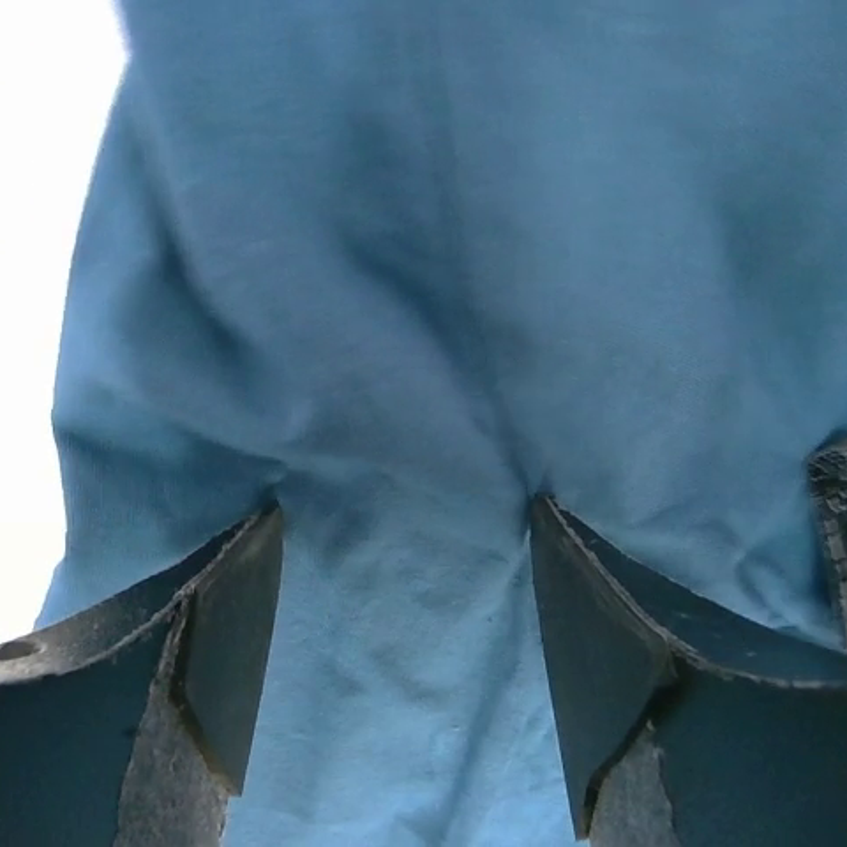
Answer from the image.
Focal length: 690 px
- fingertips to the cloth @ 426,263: 5 cm
